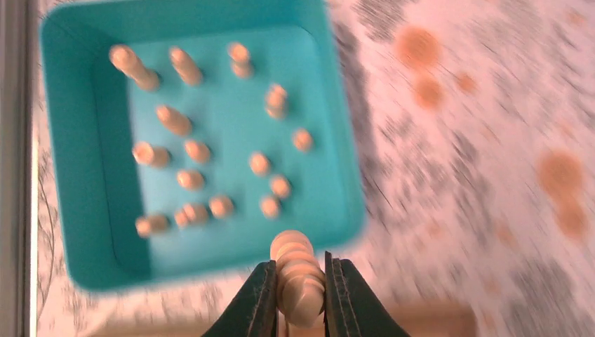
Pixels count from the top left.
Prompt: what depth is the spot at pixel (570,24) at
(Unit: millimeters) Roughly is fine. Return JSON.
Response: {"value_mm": 285}

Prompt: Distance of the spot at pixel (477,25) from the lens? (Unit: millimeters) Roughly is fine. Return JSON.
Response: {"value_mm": 276}

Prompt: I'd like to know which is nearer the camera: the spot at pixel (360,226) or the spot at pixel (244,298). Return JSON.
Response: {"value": "spot at pixel (244,298)"}

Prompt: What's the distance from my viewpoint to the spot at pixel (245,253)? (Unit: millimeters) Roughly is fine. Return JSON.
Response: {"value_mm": 237}

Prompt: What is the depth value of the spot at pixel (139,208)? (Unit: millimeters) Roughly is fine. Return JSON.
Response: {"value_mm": 233}

